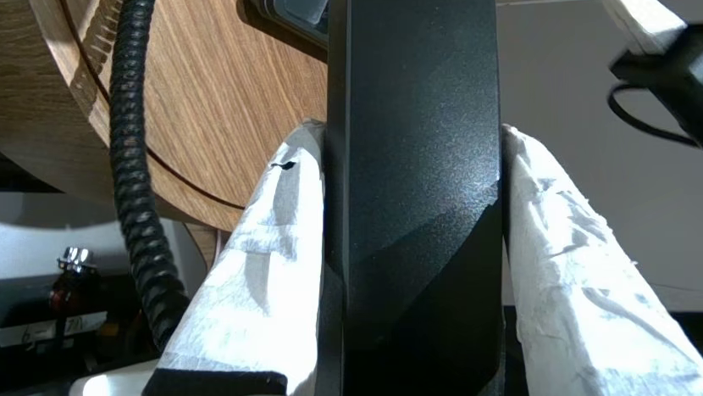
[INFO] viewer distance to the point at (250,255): 3.1 inches
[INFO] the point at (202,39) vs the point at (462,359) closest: the point at (462,359)
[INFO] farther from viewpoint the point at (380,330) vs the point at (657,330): the point at (380,330)
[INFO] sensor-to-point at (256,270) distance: 3.0 inches
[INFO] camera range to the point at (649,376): 2.4 inches
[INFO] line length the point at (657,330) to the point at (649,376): 0.3 inches
